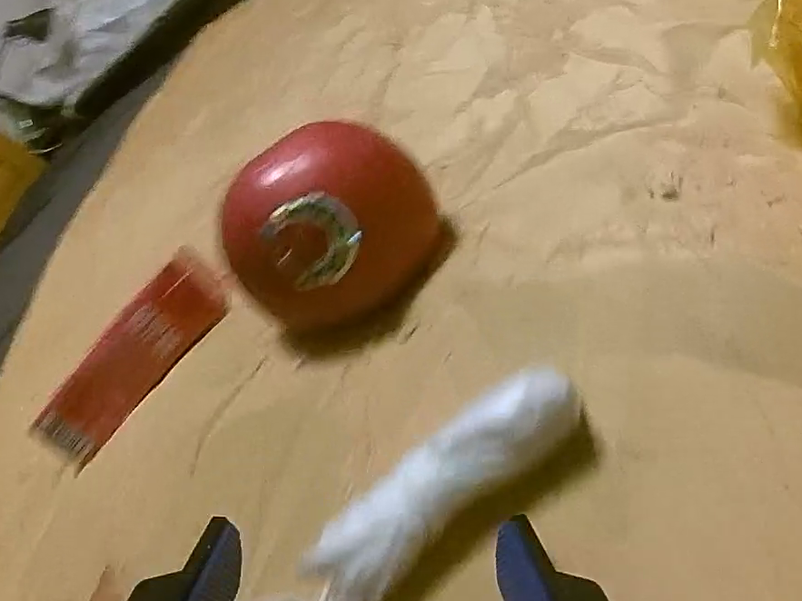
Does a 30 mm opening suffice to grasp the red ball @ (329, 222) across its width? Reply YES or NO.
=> NO
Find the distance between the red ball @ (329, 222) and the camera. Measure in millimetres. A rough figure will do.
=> 184 mm
